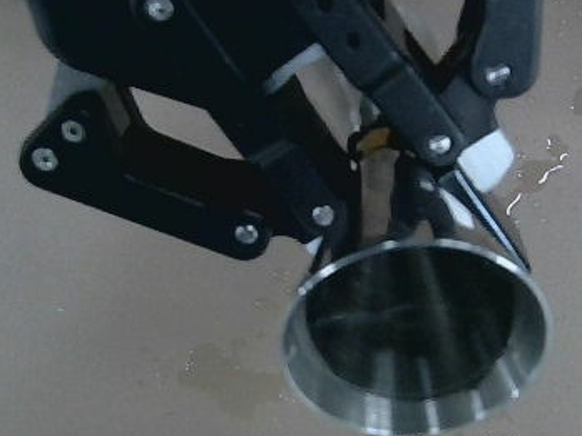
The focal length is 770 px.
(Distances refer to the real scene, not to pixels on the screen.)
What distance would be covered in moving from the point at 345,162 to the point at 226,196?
0.101 ft

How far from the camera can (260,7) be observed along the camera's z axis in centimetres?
16.1

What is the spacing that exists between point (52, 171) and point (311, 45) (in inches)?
2.67

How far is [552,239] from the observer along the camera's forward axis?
1.205ft

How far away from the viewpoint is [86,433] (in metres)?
0.422

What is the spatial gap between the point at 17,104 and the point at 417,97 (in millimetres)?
259

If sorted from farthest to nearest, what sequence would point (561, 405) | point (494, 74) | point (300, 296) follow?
point (561, 405), point (494, 74), point (300, 296)

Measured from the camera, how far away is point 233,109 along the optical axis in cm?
17.2

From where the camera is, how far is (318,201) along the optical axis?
18.3 centimetres

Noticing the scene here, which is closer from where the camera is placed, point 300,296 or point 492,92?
point 300,296

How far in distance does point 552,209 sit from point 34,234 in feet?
0.831

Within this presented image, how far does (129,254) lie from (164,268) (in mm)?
18

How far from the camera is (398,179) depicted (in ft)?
0.543

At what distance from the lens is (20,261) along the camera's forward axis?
395 millimetres

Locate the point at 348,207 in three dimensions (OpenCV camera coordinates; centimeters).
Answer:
(1.3, -0.2, 17.0)

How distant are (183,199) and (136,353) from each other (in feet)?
0.778

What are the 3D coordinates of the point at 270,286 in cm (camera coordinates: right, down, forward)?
(-1.0, 3.4, 38.7)

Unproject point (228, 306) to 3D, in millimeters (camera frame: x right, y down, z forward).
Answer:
(-32, 45, 392)

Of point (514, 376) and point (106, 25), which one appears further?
point (106, 25)

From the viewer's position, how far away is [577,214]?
363 millimetres

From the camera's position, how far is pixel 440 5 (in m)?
0.342

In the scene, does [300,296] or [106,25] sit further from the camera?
[106,25]

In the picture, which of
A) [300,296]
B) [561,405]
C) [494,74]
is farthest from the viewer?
[561,405]
